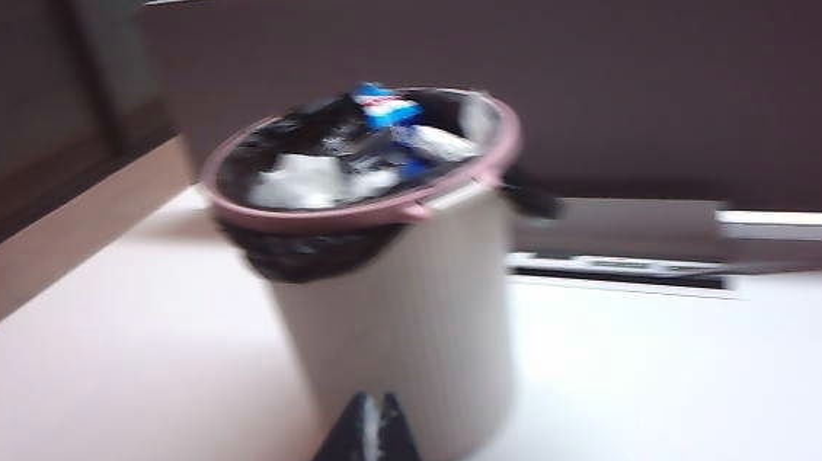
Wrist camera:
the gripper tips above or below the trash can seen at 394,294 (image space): below
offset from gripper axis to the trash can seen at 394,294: left by 24 mm, down by 248 mm
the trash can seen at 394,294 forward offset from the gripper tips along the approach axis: 278 mm
